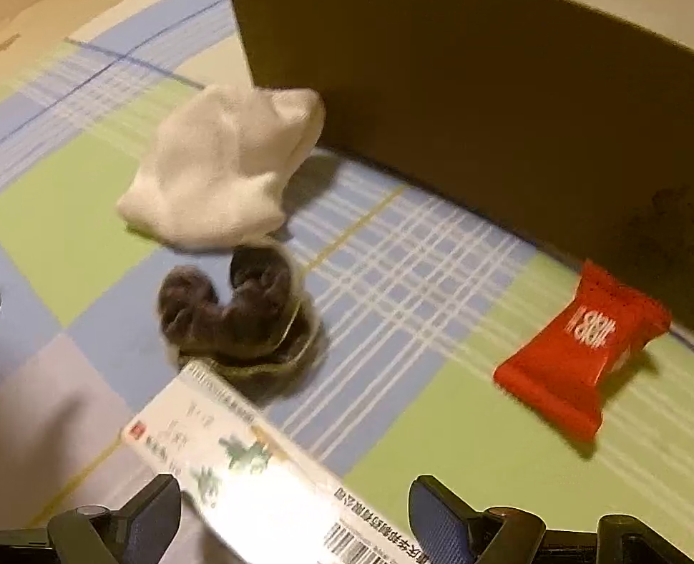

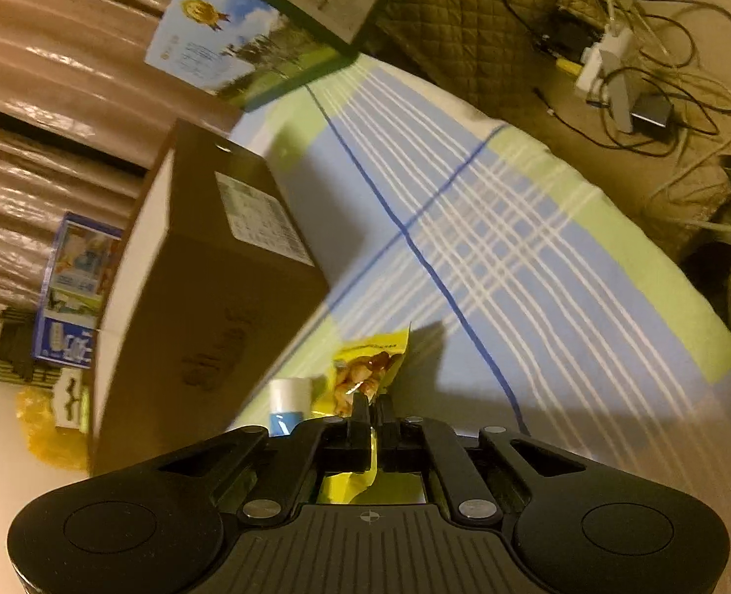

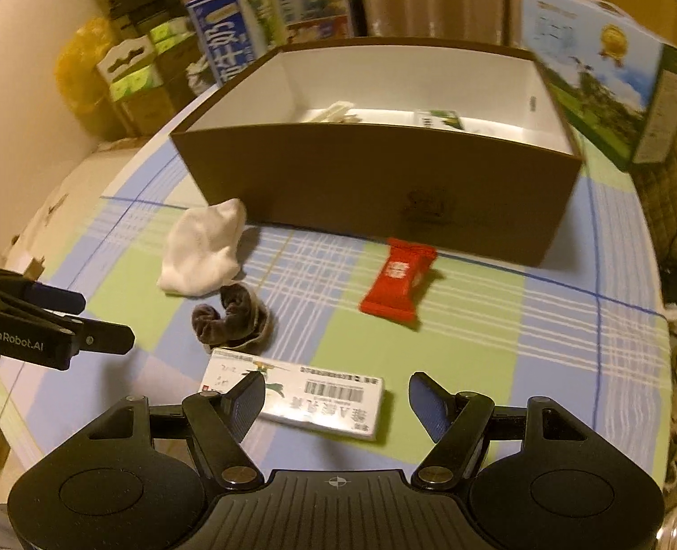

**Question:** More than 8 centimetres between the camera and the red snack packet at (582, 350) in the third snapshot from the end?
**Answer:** yes

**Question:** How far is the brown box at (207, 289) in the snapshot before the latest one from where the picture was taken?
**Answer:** The depth is 20.8 centimetres.

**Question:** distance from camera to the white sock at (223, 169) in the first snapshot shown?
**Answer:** Somewhere near 24.6 centimetres.

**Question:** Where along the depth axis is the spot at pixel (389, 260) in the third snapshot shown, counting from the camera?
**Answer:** Depth: 26.2 centimetres.

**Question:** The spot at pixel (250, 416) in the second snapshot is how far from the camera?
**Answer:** Around 29.6 centimetres.

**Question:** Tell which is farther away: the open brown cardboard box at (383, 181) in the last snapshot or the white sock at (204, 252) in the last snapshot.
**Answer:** That would be the white sock.

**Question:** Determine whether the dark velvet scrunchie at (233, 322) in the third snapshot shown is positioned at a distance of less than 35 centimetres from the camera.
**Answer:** yes

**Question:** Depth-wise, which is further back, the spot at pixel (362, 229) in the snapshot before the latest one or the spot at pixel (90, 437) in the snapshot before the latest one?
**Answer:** The spot at pixel (90, 437) in the snapshot before the latest one sits farther back.

